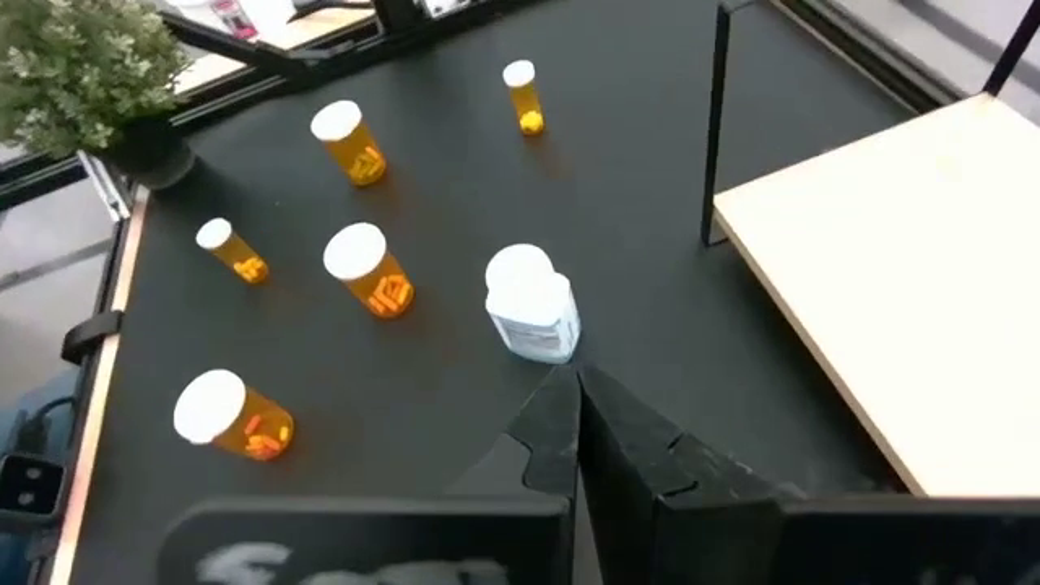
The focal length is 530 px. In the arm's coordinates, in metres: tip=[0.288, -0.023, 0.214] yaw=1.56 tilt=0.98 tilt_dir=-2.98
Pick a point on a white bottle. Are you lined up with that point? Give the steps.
White bottle: pixel (532, 304)
Spot straight below the gripper: (641, 552)
Gap right in the image ≈ -0.044 m
Gap up in the image ≈ 0.126 m
Image right, in the arm's axes = (cos(yaw), sin(yaw)) = (cos(1.56), sin(1.56)) = (0.011, 1.000)
Image up, in the arm's axes = (-sin(yaw), cos(yaw)) = (-1.000, 0.011)
Move = gap right · image right + gap up · image up = -0.044 · (0.011, 1.000) + 0.126 · (-1.000, 0.011) = (-0.126, -0.043) m
New position = tip + move = (0.288, -0.023) + (-0.126, -0.043) = (0.162, -0.066) m
Distance to move = √((-0.126)² + (-0.043)²) = 0.133 m
Lined up (within 0.02 m)? 0.133 ≥ 0.02, so no
